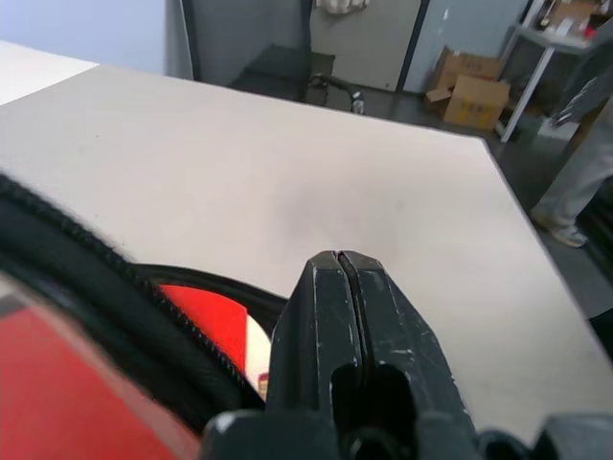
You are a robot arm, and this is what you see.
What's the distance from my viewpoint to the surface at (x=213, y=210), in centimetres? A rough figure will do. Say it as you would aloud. thirty-two centimetres
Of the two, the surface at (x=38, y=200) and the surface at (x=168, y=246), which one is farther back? the surface at (x=168, y=246)
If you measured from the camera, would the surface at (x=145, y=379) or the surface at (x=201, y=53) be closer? the surface at (x=145, y=379)
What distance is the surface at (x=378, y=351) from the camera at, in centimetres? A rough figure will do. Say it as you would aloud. six centimetres
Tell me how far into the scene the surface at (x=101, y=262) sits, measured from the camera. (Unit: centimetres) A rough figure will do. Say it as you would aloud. seven centimetres
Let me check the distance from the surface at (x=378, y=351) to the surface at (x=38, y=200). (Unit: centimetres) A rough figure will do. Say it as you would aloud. seven centimetres
